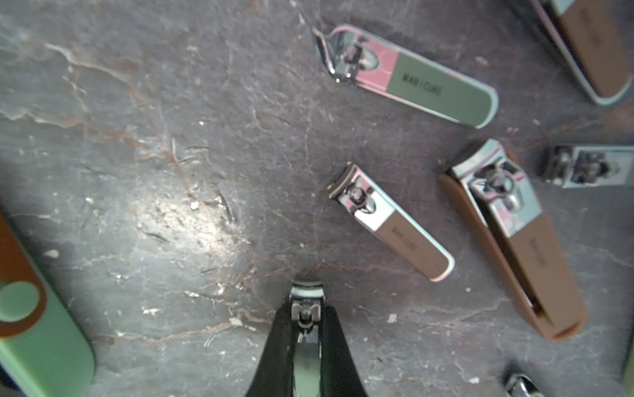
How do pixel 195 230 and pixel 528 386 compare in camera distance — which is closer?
pixel 195 230

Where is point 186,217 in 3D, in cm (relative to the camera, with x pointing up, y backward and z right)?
(-0.6, -8.7, -4.8)

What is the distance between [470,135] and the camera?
8.4cm

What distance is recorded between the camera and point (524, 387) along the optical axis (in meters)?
0.111

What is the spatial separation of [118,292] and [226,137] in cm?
7.3

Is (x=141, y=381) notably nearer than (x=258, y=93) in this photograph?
No

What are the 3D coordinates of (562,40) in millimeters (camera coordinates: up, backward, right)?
(43, -71, 71)

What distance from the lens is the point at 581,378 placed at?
12.1 cm

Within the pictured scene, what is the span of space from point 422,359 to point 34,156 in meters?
0.167

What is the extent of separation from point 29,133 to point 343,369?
0.120 meters

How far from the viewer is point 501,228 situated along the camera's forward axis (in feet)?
0.257

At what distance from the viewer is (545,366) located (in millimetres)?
117

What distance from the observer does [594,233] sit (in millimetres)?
99

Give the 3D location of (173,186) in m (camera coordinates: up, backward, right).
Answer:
(0.004, -0.084, -0.051)

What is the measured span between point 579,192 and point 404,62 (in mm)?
83

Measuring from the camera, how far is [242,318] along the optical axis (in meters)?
0.101

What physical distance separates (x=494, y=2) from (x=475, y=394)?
0.496 ft

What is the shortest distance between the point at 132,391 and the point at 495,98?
0.593 ft

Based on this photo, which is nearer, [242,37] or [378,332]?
[242,37]

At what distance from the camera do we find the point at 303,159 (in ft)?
0.277

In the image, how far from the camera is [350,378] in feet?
0.209
